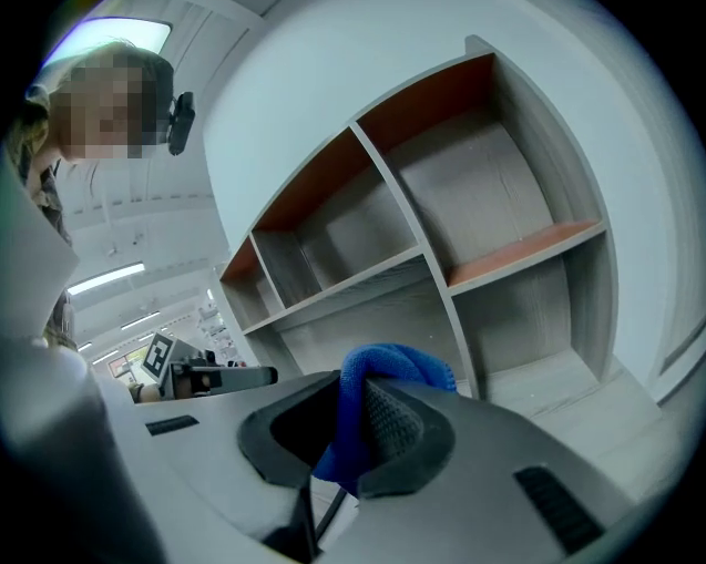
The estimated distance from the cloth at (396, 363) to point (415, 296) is 27.3 cm.
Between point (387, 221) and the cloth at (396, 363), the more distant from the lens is point (387, 221).
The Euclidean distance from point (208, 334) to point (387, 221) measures 456.6 cm.
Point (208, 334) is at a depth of 306.4 cm.
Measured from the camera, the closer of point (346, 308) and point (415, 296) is point (415, 296).
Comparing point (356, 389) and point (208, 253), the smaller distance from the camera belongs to point (356, 389).
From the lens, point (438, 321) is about 33.4 cm away.
